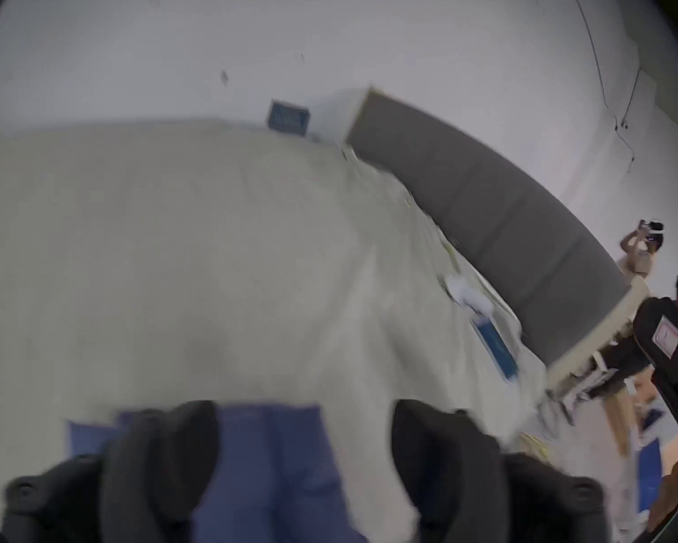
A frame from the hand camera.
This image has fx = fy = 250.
Seen from the camera, the spot at 370,95 lies at a depth of 93.7 cm.
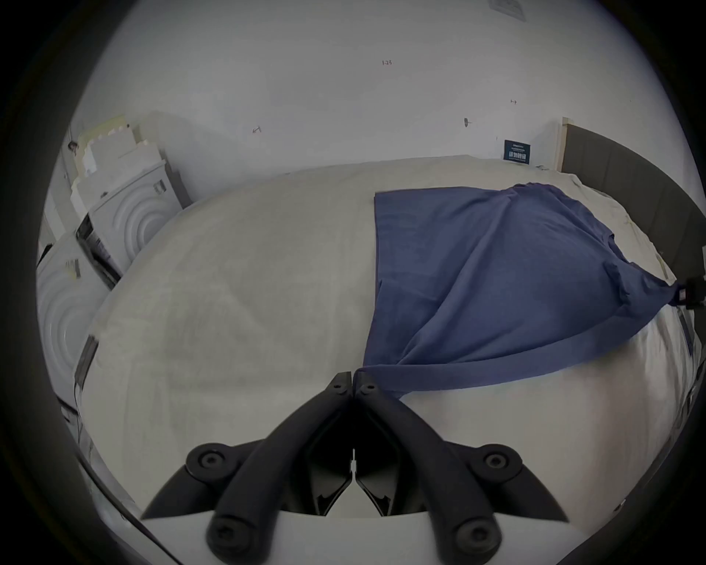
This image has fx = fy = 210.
Seen from the camera, the spot at 288,114 lies at a depth of 71.3 cm.
